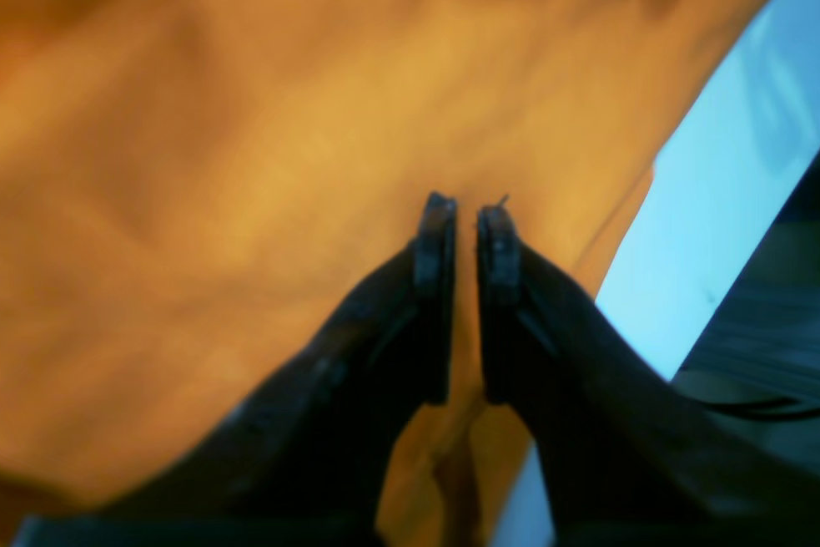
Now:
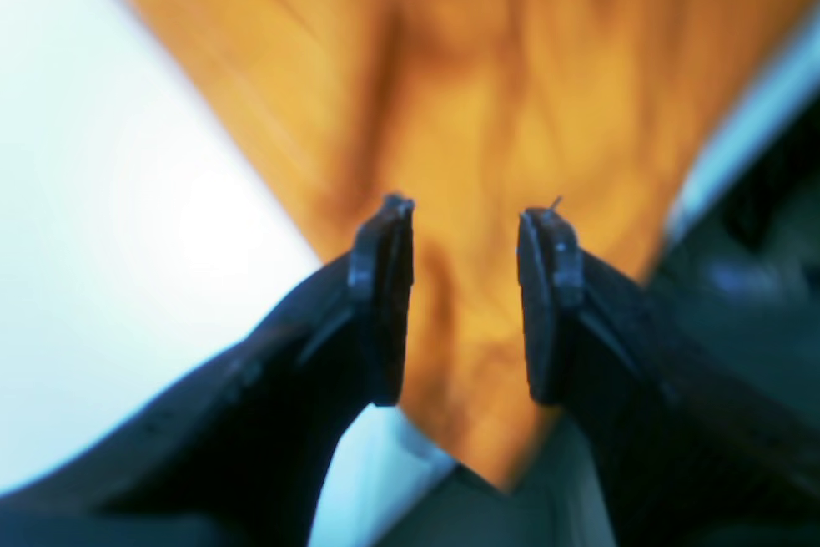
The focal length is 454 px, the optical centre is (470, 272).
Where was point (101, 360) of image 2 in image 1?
out of view
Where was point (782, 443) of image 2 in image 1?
on the gripper
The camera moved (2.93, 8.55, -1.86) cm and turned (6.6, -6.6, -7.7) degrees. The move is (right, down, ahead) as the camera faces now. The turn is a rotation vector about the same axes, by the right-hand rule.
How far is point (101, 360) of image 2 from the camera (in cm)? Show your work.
In image 1: out of view, so can't triangulate
Estimated depth ≈ 14.2 cm
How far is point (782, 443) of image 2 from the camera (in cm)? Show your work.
In image 1: it moves with the camera, so can't triangulate
Estimated depth ≈ 5.2 cm
